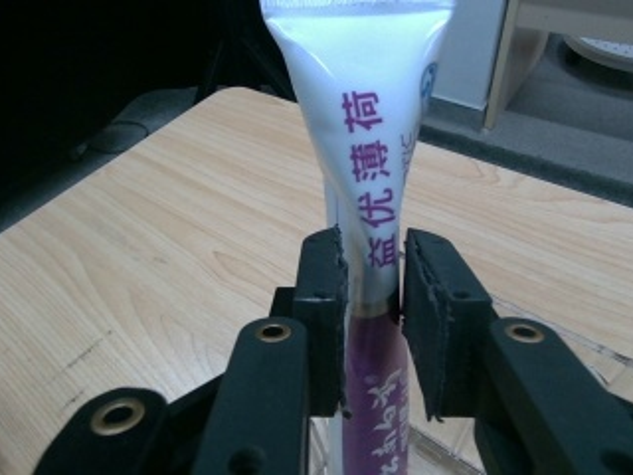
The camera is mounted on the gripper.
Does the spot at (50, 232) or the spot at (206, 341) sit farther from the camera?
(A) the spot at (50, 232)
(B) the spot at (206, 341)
(A) the spot at (50, 232)
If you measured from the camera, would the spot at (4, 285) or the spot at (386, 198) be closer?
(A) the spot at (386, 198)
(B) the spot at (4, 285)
(A) the spot at (386, 198)
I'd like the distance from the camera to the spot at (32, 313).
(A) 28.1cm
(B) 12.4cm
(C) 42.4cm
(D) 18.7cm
(A) 28.1cm
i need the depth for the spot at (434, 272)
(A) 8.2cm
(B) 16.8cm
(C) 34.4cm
(A) 8.2cm
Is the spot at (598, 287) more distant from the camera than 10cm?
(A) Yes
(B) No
(A) Yes
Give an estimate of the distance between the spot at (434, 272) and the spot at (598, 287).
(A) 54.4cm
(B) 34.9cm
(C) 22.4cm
(C) 22.4cm
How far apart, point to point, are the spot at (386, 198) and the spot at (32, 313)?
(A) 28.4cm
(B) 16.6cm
(A) 28.4cm
